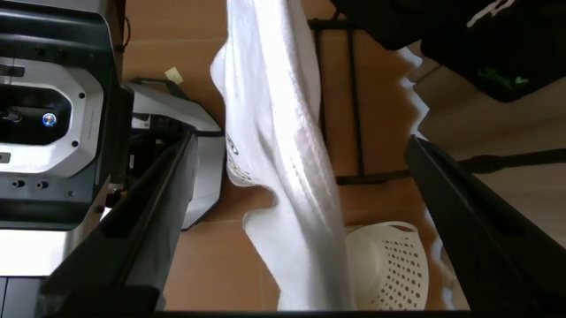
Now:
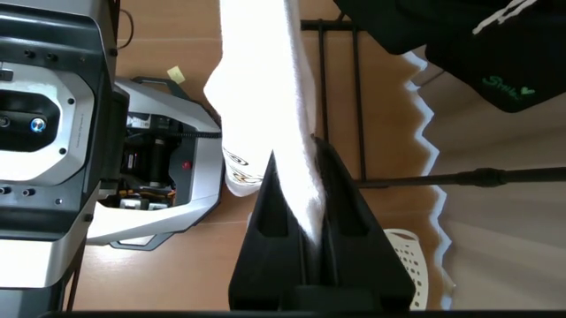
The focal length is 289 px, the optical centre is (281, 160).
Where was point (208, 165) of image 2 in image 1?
[208, 164]
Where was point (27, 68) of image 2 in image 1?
[38, 64]
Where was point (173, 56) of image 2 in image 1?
[171, 58]
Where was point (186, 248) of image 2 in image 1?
[187, 248]
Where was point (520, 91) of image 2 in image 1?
[514, 81]
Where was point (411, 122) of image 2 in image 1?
[407, 118]
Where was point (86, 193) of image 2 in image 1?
[97, 186]
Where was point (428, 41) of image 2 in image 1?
[423, 35]
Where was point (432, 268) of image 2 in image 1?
[431, 262]
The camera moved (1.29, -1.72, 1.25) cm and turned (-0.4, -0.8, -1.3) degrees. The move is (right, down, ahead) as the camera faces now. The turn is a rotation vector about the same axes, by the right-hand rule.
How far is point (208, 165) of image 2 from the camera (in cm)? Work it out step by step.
In image 1: (208, 164)
Lens distortion: small
Without the rotation = (208, 164) rotated by (0.4, 0.8, 1.3) degrees = (212, 160)
Disparity in y = 160 - 165 = -5 px, too small to triangulate
Depth ≈ 101.8 cm
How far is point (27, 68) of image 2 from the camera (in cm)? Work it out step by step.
In image 1: (38, 64)
Lens distortion: small
Without the rotation = (38, 64) rotated by (0.4, 0.8, 1.3) degrees = (46, 57)
Disparity in x = 46 - 27 = 19 px
Pixels from centre = 46 - 281 = -235 px
Depth = (focal length · move right - pixels from centre · move ahead) / disparity = (289 · 1.29 - (-235) · 1.25) / 19 = (372.81 - (-293.75)) / 19 = 666.56 / 19 = 35.1 cm
